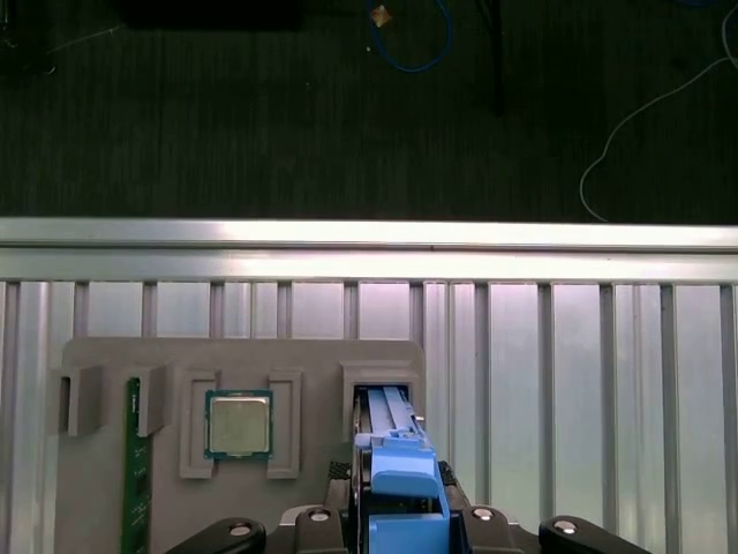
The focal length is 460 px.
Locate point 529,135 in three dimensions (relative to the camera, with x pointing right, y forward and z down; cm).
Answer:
(39.7, 112.1, -36.2)

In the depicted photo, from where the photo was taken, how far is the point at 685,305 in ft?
0.925

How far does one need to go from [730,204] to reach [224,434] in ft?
4.504

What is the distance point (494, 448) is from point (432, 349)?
6.9 cm

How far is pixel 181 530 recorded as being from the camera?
25.1cm

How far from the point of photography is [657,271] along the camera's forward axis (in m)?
0.282

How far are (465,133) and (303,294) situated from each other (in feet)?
3.148

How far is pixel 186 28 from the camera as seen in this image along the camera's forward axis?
1.087 meters

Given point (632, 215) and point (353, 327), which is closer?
point (353, 327)

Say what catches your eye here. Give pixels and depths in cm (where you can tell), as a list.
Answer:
- stand (232, 361): 25.6 cm
- disk (392, 431)

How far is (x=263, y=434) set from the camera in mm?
244

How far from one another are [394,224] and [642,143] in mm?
1141

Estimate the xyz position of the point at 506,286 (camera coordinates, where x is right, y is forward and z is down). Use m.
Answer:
(0.083, 0.277, 0.003)

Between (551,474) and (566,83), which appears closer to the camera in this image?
(551,474)

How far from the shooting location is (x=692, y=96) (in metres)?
1.156

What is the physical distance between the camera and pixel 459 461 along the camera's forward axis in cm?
26.9

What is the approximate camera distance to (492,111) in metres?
1.118

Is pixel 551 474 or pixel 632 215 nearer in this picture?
pixel 551 474
